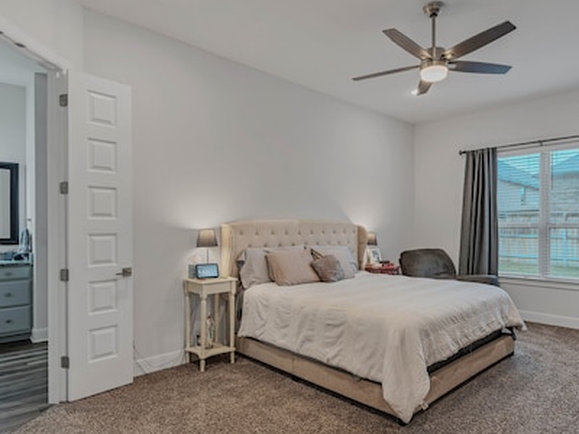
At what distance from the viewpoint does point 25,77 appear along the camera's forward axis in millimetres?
5018

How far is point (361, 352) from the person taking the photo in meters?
2.68

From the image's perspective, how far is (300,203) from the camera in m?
4.86

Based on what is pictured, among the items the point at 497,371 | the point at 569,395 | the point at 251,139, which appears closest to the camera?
the point at 569,395

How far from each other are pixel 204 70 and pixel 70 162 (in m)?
1.59

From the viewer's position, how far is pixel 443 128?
6.02 metres

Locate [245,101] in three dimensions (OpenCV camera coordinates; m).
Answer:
(-0.44, -1.20, 4.32)

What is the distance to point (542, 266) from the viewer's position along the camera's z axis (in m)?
4.98

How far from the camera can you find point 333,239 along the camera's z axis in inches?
196

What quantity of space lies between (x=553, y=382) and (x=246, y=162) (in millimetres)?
3429

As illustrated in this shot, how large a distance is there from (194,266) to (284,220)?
1.20 m

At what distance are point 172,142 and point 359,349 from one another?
2434 millimetres

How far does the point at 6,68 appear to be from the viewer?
4.73 metres

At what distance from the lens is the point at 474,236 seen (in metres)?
5.43

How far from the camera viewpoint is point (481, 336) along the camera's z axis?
10.1 feet

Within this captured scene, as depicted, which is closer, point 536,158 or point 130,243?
point 130,243

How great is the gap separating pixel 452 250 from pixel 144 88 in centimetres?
457

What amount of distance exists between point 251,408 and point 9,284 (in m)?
3.34

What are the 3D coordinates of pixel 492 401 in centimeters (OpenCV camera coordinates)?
(146, 133, 276)

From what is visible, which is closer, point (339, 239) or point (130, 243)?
point (130, 243)

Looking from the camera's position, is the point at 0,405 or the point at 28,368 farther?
the point at 28,368

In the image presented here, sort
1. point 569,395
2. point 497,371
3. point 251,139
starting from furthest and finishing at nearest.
1. point 251,139
2. point 497,371
3. point 569,395

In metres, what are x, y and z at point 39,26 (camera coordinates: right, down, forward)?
(-1.62, -1.25, 2.86)
